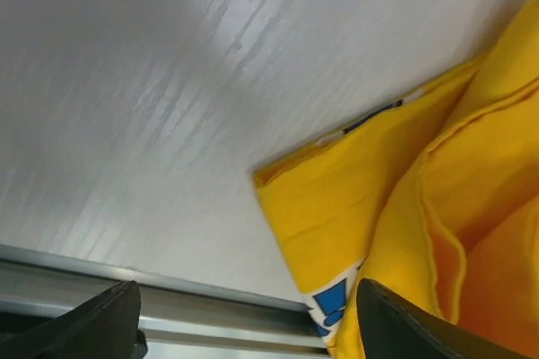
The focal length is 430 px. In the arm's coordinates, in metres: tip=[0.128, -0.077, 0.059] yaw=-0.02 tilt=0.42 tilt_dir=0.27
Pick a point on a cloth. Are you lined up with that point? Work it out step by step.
Cloth: at (450, 197)
Spot straight below the gripper: (203, 207)
Gap right in the picture ≈ 0.120 m
Gap up in the picture ≈ -0.019 m, ignoring height (the point only appears above the landing spot because of the viewpoint)
Picture right, in the arm's axes = (cos(yaw), sin(yaw)) = (cos(-0.02), sin(-0.02)) = (1.000, -0.020)
Picture up, in the arm's axes = (-sin(yaw), cos(yaw)) = (0.020, 1.000)
Move = gap right · picture right + gap up · picture up = 0.120 · (1.000, -0.020) + (-0.019) · (0.020, 1.000) = (0.120, -0.021) m
Target = tip + move = (0.128, -0.077) + (0.120, -0.021) = (0.248, -0.098) m
Length of the move = √(0.120² + (-0.021)²) = 0.122 m
Lined up (within 0.02 m)? 0.122 ≥ 0.02, so no
